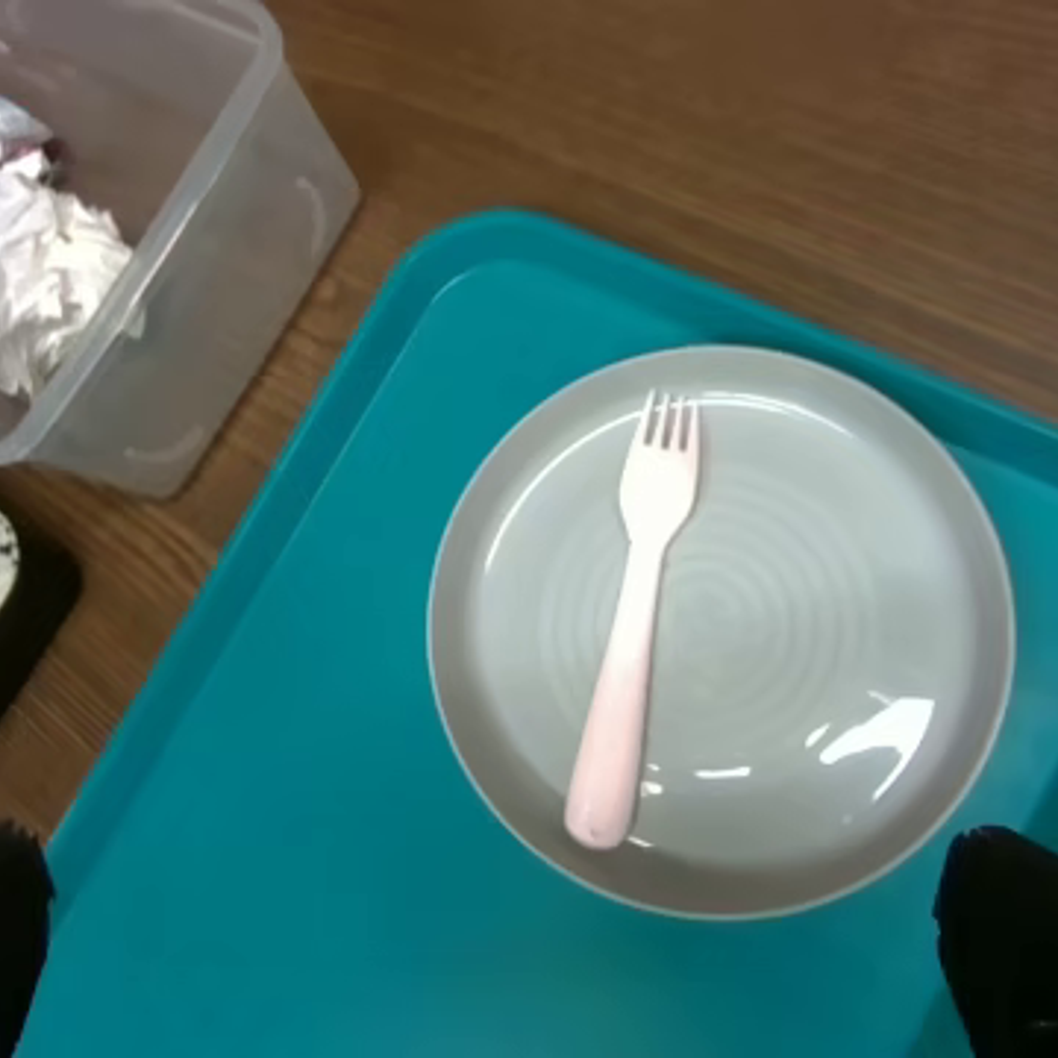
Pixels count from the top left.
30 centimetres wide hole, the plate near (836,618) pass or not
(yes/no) Yes
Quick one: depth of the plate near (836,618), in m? Somewhere near 0.314 metres.
